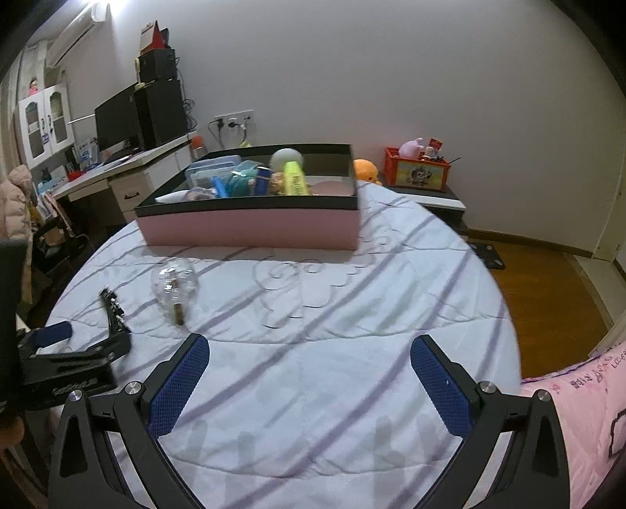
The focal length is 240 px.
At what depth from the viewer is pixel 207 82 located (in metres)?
0.982

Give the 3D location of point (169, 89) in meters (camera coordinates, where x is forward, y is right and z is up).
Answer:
(0.858, -0.740, 0.953)

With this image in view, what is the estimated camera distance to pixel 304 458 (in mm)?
104

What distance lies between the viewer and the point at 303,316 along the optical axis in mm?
183

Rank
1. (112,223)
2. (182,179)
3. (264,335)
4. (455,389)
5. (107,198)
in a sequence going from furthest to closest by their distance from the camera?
(112,223), (107,198), (182,179), (264,335), (455,389)

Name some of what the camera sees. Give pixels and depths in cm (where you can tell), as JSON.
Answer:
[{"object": "pink box", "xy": [250, 227], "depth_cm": 24.3}, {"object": "clear glass bulb", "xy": [175, 283]}]

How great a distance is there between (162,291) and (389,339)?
212mm

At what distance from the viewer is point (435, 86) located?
0.875 meters

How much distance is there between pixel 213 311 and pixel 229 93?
1366 mm

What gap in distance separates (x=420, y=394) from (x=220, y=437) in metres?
0.127

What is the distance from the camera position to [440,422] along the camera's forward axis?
0.109 m

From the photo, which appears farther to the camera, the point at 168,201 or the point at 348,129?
the point at 348,129

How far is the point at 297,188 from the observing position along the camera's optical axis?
0.259m

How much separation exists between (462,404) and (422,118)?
1.411 metres

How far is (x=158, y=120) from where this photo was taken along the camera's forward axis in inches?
34.64

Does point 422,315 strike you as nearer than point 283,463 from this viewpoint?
No

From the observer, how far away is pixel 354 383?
0.139 meters

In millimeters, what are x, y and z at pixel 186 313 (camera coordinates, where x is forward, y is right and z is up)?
(190, -107, -39)
